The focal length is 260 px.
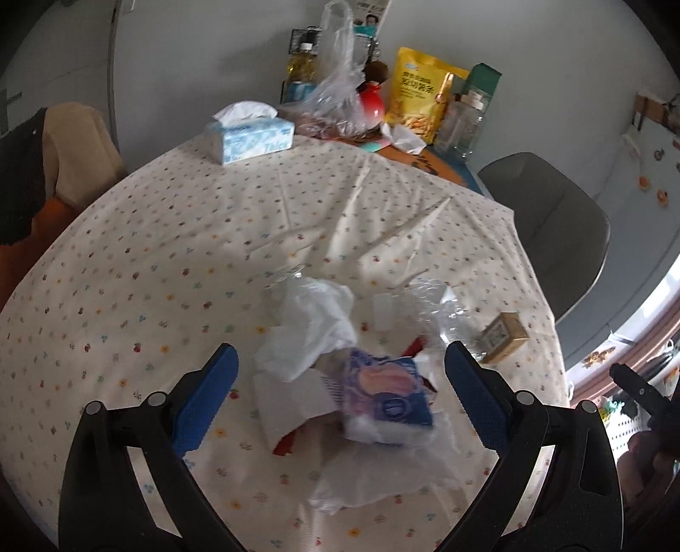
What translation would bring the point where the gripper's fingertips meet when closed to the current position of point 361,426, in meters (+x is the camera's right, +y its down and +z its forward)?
(0.012, 0.049, -0.007)

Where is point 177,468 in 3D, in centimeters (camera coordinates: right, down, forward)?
(-3.6, 4.4, 3.7)

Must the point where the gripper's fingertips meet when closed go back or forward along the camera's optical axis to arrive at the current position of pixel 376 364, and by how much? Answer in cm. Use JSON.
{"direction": "forward", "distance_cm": 4.2}

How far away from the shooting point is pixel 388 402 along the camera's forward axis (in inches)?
5.53

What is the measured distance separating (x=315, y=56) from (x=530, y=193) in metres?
0.714

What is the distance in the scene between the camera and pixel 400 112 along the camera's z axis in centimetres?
61.9

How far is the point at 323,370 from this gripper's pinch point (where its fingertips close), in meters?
0.066

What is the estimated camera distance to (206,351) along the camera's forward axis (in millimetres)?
172

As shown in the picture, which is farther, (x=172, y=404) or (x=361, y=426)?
(x=361, y=426)

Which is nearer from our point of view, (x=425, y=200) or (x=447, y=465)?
(x=447, y=465)

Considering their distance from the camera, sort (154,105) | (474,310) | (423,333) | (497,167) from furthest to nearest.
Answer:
(154,105) > (497,167) > (474,310) > (423,333)

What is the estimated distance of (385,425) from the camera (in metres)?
0.127

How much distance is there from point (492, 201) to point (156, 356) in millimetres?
626

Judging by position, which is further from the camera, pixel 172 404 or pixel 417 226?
pixel 417 226

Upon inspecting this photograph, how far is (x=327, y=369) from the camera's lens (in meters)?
0.184

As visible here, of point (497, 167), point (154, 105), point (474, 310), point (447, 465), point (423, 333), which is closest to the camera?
point (447, 465)

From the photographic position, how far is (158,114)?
92.0 cm

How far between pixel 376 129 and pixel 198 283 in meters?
0.617

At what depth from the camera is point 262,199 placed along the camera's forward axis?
320 millimetres

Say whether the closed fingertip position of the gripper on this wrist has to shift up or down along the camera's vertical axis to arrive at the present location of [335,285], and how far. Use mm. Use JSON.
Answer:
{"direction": "up", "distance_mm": 24}

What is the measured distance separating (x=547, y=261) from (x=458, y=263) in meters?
0.504

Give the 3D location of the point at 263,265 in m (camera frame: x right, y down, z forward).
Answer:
(-0.073, -0.006, 0.242)

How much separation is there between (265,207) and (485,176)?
26.18 inches

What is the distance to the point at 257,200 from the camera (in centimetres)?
31.6

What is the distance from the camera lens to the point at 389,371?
0.167m

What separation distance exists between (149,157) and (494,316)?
1.668 m

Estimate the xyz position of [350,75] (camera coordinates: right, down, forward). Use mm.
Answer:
(24, -460, 484)
